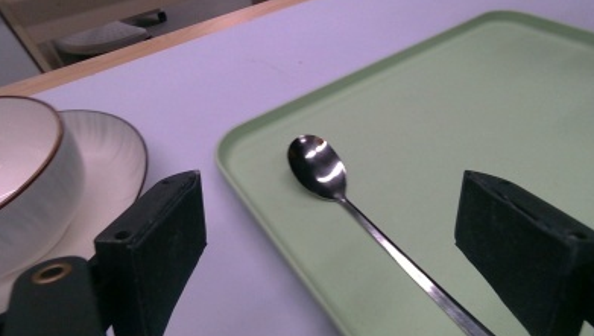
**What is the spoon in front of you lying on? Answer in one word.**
Tray

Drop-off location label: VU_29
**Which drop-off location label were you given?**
VU_29

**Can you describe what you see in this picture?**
A shiny metal spoon lies on a light green tray on a pale table, with a white bowl and plate to the left and my two dark gripper fingers in the foreground.

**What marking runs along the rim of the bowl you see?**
A thin brown line

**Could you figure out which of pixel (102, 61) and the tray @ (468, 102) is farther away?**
pixel (102, 61)

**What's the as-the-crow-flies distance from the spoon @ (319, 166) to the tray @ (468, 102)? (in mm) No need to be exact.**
153 mm

